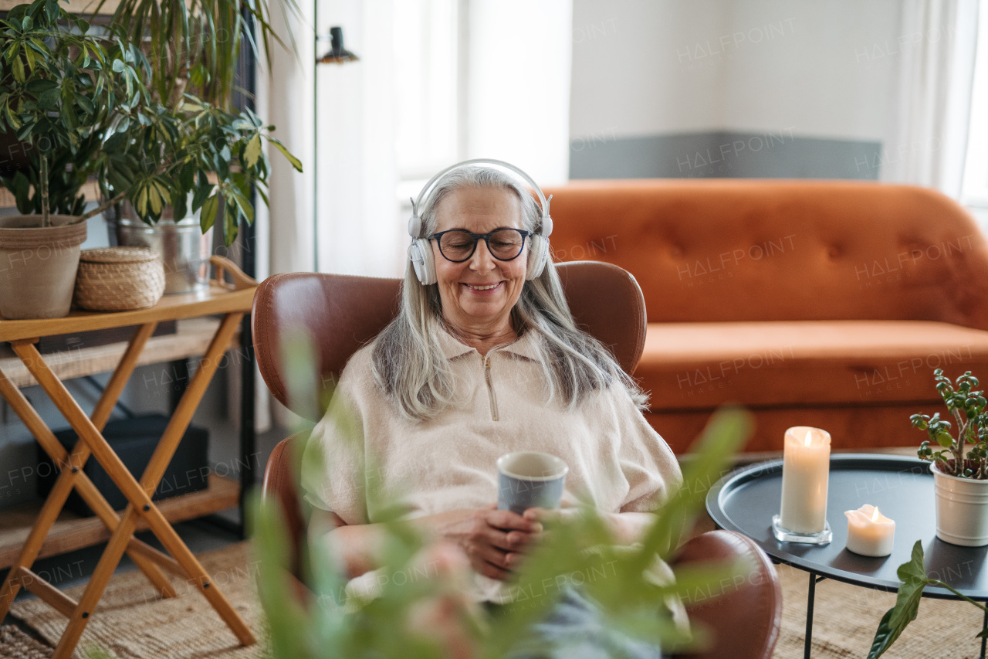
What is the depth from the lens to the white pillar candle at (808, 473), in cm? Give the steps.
Edge pixels: (808, 426), (801, 532)
Real span across the view ≈ 18.0 cm
Span in pixels = √((808 - 801)² + (532 - 426)²) = 106 px
Focal length ≈ 860 px
Distance from the camera = focal length · real span / span in pixels = 860 · 18.0 / 106 = 146.0 cm
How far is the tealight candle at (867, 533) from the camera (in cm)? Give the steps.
Edge pixels: (869, 504), (869, 556)
Real span across the view ≈ 8.5 cm
Span in pixels = 556 - 504 = 52 px
Distance from the camera = focal length · real span / span in pixels = 860 · 8.5 / 52 = 140.6 cm
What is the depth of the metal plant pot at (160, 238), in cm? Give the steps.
Edge pixels: (109, 241), (212, 241)
Real span across the view ≈ 22.8 cm
Span in pixels = 212 - 109 = 103 px
Distance from the camera = focal length · real span / span in pixels = 860 · 22.8 / 103 = 190.4 cm
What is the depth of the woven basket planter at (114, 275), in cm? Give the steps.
Edge pixels: (76, 278), (165, 278)
Real span across the view ≈ 17.8 cm
Span in pixels = 165 - 76 = 89 px
Distance from the camera = focal length · real span / span in pixels = 860 · 17.8 / 89 = 172.0 cm
